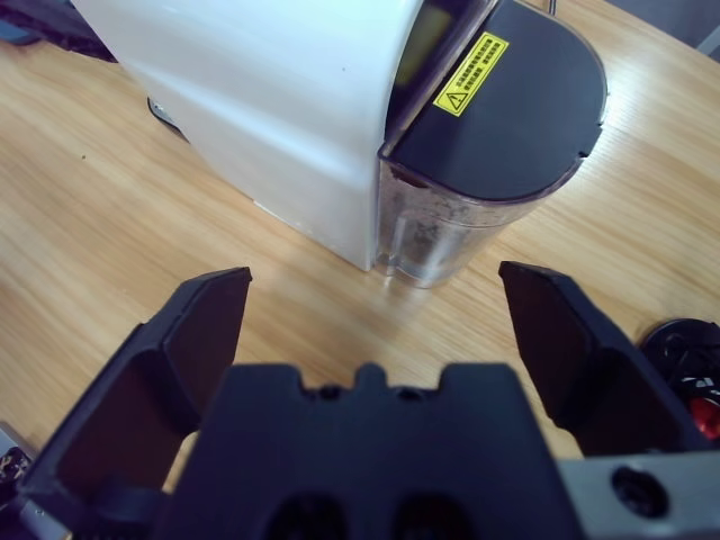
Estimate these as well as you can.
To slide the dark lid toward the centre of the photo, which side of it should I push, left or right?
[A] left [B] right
B
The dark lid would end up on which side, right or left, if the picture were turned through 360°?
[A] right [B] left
A
